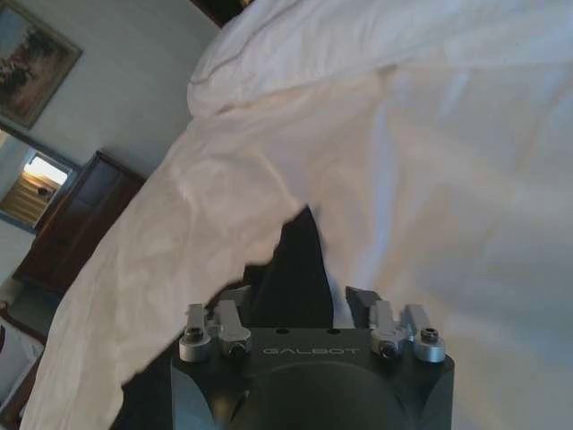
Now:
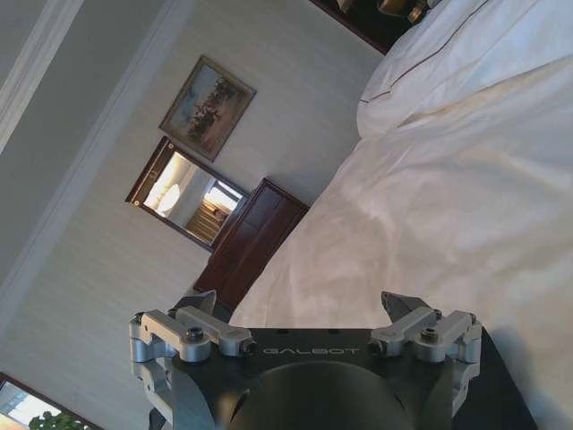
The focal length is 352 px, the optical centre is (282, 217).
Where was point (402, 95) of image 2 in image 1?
[216, 86]
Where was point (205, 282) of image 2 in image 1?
[29, 268]
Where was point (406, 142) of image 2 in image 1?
[215, 132]
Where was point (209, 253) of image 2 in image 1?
[33, 235]
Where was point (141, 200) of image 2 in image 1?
out of view
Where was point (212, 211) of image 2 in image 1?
[35, 187]
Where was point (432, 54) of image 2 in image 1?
[233, 57]
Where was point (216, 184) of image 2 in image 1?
[38, 155]
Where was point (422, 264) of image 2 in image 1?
[207, 240]
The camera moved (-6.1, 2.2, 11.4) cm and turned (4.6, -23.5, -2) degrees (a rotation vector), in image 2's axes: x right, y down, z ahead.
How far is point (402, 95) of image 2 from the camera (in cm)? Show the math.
Match in image 1: (216, 86)
Lens distortion: small
Corrected for the turn = (216, 86) rotated by (-4.6, 23.5, 2) degrees = (366, 117)
Shift in x = 366 - 402 = -36 px
Pixels from centre = 366 - 282 = 84 px
Depth = (focal length * move right - pixels from centre * move ahead) / shift = (352 * (-6.1) - 84 * 11.4) / (-36) = (-2147.2 - 957.6) / (-36) = -3104.8 / (-36) = 86.2 cm
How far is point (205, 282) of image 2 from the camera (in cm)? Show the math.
Match in image 1: (29, 268)
Lens distortion: small
Corrected for the turn = (29, 268) rotated by (-4.6, 23.5, 2) degrees = (202, 281)
Shift in x = 202 - 205 = -3 px, too small to triangulate
Estimated depth ~ 308.1 cm
